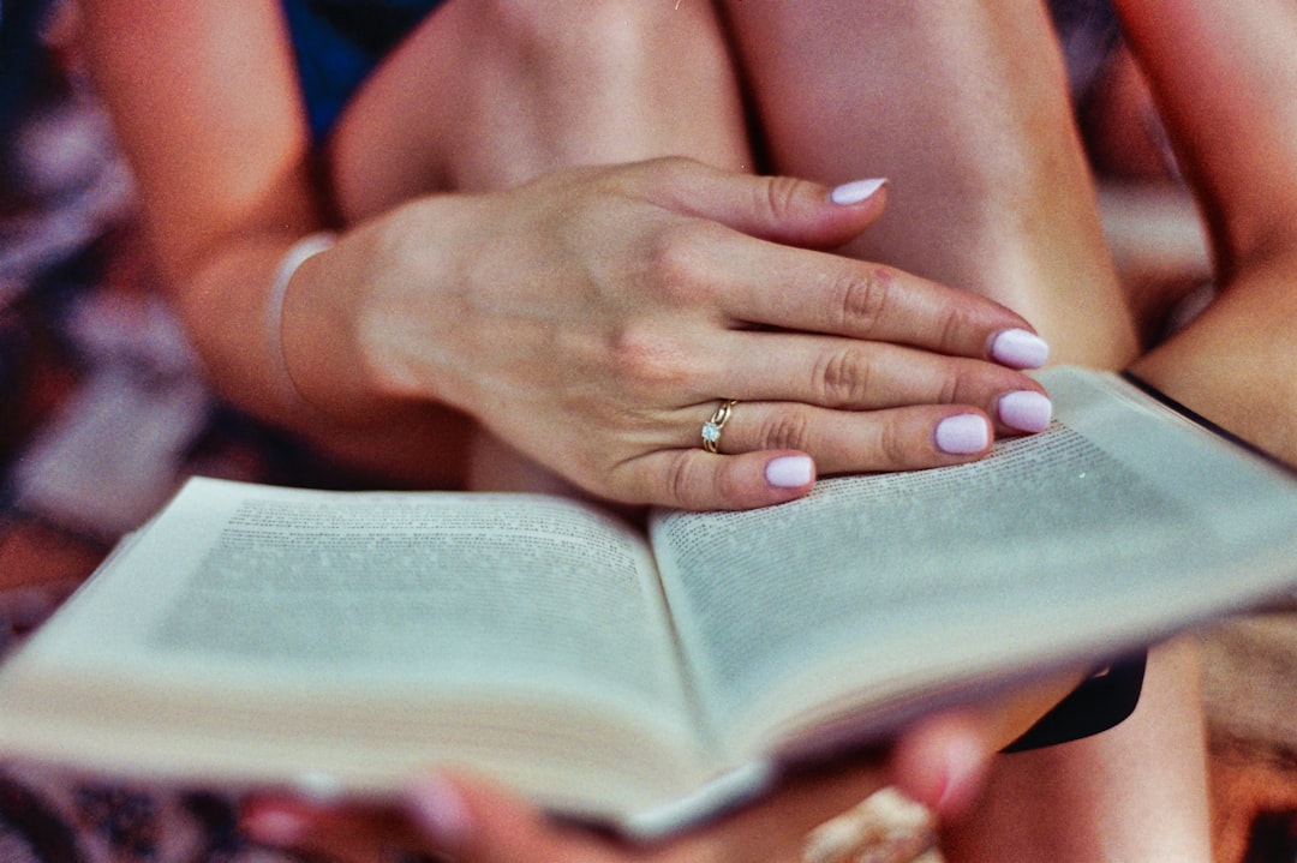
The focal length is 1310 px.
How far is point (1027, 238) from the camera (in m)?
0.40
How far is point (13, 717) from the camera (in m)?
0.24
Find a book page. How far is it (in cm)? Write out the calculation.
Position in the image: (386, 593)
Edge pixels: (90, 583), (661, 604)
Span in the image = sqrt((661 - 90)^2 + (604 - 583)^2) = 571 px
Real span: about 12.5 cm
Depth = focal length * real span / span in the image = 1310 * 12.5 / 571 = 28.7 cm
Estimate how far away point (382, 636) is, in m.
0.27
